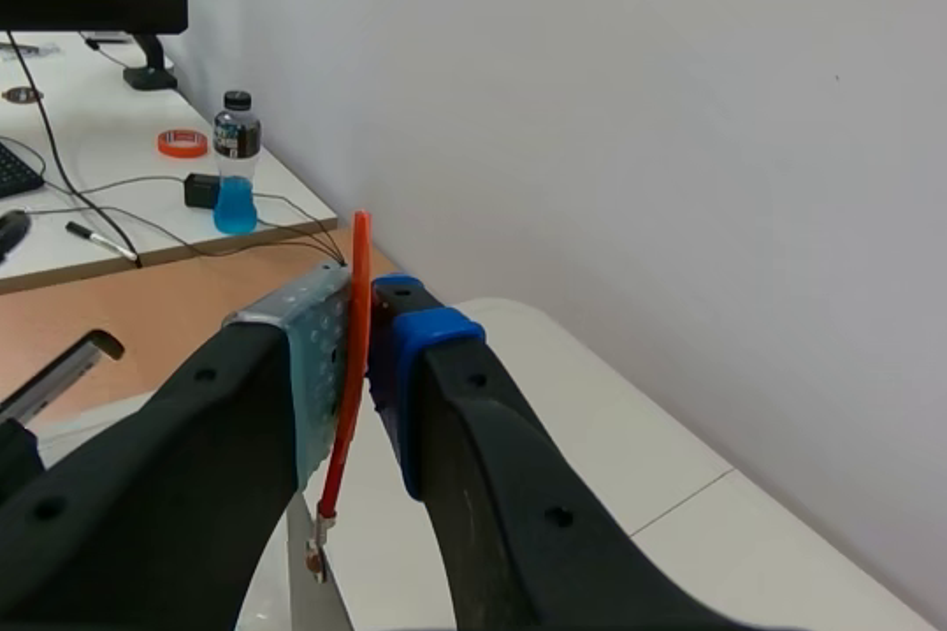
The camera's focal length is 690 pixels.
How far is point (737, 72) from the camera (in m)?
0.612
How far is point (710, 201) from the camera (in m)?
0.661
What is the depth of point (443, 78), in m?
0.922
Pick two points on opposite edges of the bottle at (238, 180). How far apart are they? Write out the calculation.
Real size ≈ 22.4 cm
Edges: (238, 92), (238, 232)
Size in pixels = 232 - 92 = 140 px
